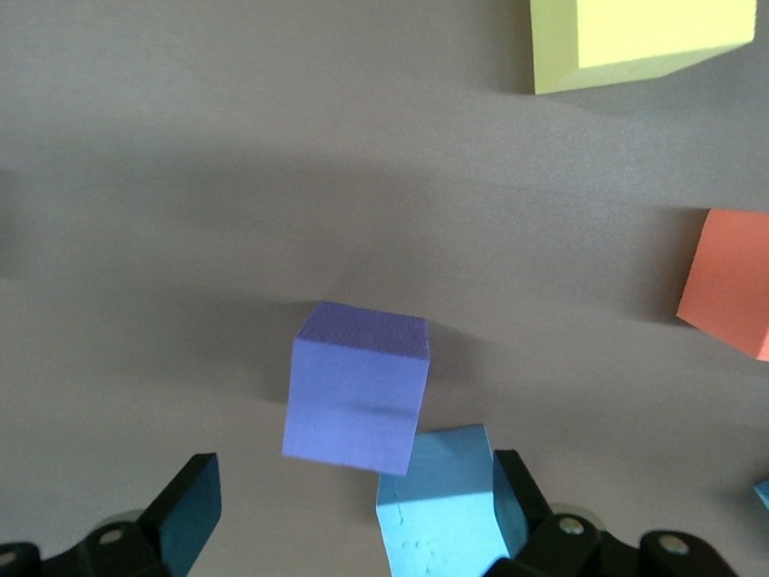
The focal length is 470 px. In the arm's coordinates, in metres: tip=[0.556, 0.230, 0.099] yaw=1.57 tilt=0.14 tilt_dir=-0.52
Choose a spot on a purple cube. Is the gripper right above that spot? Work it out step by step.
Purple cube: pixel (358, 388)
Where the gripper would land: (369, 400)
Offset right in the picture ≈ -0.004 m
Offset up in the picture ≈ 0.006 m
Picture right, in the arm's axes = (cos(yaw), sin(yaw)) = (cos(1.57), sin(1.57)) = (0.001, 1.000)
Picture up, in the arm's axes = (-sin(yaw), cos(yaw)) = (-1.000, 0.001)
Move = offset right × picture right + offset up × picture up = -0.004 × (0.001, 1.000) + 0.006 × (-1.000, 0.001) = (-0.006, -0.004) m
Target = tip + move = (0.556, 0.230) + (-0.006, -0.004) = (0.550, 0.226) m
Length of the move = √((-0.006)² + (-0.004)²) = 0.007 m
Lined up (within 0.02 m)? 0.007 < 0.02, so yes
